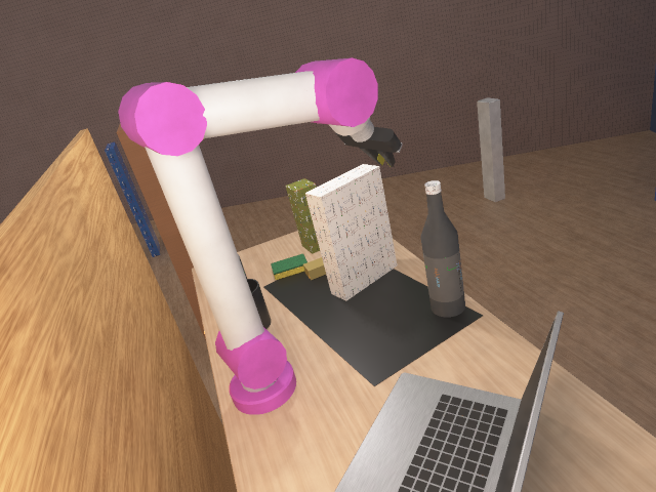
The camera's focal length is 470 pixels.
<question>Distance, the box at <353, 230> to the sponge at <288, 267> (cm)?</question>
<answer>29.5 centimetres</answer>
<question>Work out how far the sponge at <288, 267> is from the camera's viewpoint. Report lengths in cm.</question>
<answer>134.7 centimetres</answer>
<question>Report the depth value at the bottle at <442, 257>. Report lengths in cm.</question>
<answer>96.0 centimetres</answer>
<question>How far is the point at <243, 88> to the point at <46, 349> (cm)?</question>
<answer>43.6 centimetres</answer>
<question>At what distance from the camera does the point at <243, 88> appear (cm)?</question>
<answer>69.8 centimetres</answer>
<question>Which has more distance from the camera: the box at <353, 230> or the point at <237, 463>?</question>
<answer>The box at <353, 230></answer>
